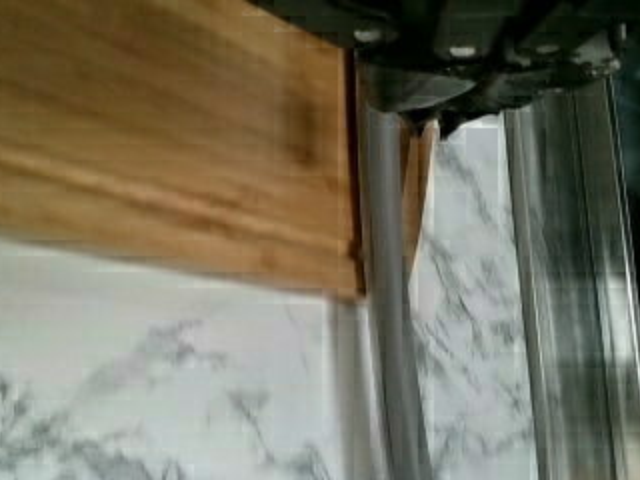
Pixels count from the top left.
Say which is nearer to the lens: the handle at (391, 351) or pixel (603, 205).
The handle at (391, 351)
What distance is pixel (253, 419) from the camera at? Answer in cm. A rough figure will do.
23 centimeters
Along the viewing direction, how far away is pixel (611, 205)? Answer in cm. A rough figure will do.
36 centimeters
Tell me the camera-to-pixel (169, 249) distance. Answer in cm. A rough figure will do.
20 centimeters
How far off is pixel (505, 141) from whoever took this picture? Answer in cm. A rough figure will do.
38 centimeters
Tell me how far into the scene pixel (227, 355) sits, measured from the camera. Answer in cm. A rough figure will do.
22 centimeters
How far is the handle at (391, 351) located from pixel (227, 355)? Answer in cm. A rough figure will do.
6 centimeters
